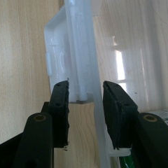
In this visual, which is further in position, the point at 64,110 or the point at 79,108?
the point at 79,108

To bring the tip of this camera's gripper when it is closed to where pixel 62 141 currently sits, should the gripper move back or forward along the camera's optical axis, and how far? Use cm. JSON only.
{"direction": "back", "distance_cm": 3.6}

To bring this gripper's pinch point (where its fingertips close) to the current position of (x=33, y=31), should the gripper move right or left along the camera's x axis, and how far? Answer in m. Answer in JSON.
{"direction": "left", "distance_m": 0.062}

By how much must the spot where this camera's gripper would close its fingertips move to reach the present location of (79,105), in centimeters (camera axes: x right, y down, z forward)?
(-0.6, 1.9, 6.7)

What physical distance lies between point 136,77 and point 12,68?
149 millimetres

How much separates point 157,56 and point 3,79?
18.5 centimetres

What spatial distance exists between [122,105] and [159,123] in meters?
0.017

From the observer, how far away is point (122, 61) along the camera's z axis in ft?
0.591

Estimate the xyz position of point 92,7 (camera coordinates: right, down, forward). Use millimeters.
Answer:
(10, -90, 180)

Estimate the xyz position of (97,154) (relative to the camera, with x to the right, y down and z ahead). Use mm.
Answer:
(16, 83, 179)

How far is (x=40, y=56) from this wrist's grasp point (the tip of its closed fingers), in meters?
0.095

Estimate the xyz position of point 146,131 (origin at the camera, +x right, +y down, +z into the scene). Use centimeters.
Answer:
(2.5, 1.9, 6.3)

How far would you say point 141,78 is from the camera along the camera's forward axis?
0.590 ft

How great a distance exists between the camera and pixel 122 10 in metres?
0.181

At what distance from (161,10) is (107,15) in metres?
0.062

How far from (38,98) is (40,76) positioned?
0.028 meters

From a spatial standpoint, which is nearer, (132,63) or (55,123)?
(55,123)

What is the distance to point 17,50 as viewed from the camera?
0.592ft

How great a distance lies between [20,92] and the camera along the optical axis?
18.0 cm

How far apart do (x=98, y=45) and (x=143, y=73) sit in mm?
60

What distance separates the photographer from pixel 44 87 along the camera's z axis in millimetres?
180

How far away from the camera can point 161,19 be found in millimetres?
181

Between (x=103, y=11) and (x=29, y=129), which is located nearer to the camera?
(x=29, y=129)

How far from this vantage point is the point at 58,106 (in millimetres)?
75

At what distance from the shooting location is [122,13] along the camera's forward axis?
18.1cm
